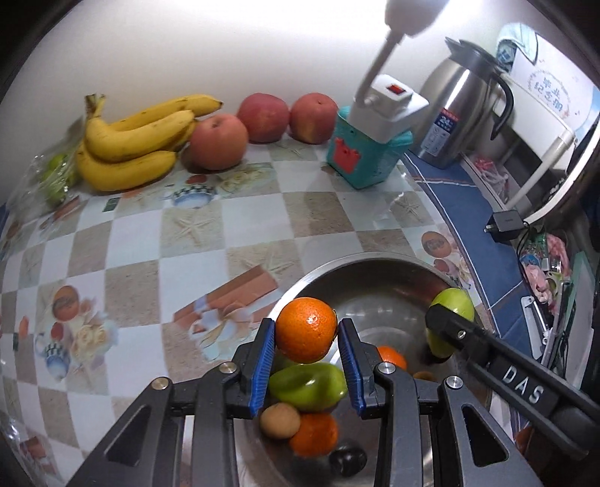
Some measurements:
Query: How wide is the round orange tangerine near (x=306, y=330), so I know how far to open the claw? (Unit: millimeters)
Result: 31 mm
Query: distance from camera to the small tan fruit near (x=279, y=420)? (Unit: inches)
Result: 4.6 in
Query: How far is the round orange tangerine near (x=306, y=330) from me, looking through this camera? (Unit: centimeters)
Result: 10.9 cm
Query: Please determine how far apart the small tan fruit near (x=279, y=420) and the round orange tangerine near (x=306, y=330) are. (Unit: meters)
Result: 0.066 m
